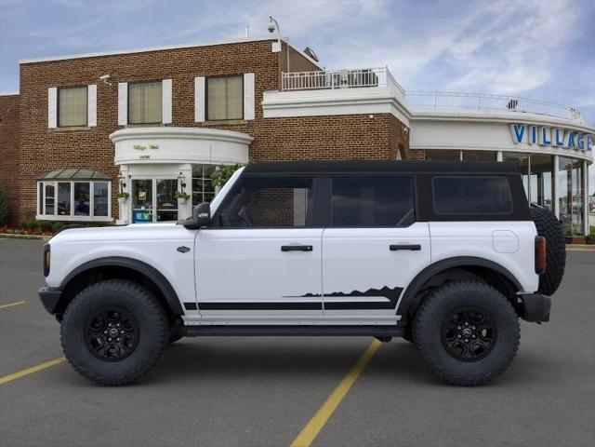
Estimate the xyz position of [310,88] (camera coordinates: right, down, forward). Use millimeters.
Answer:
(475, -5080, 23438)

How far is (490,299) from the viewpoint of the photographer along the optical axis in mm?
5352

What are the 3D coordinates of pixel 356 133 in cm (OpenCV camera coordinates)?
(217, -329, 2275)

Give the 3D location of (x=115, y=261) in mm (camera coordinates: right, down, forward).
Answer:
(-1606, 333, 5477)

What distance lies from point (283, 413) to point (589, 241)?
27.1 metres

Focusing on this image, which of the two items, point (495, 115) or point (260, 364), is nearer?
point (260, 364)

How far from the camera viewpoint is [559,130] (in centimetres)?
2791

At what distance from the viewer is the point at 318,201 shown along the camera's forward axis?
561cm

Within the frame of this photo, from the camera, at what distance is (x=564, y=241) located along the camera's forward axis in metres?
5.89

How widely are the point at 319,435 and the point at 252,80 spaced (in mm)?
21552

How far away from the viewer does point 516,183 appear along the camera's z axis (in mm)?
5609

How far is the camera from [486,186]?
5.64 m

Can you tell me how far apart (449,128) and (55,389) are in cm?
2344

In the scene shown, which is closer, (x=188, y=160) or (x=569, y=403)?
(x=569, y=403)

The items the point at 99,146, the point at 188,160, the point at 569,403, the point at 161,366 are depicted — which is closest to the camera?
the point at 569,403

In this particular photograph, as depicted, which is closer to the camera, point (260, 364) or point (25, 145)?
point (260, 364)

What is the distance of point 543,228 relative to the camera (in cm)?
574

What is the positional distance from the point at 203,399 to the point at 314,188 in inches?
81.5

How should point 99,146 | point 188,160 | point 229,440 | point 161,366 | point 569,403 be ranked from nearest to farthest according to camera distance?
point 229,440 < point 569,403 < point 161,366 < point 188,160 < point 99,146

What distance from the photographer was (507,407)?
4855mm

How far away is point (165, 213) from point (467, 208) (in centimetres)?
1927

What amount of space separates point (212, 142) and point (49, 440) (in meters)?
19.4

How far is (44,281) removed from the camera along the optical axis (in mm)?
12625
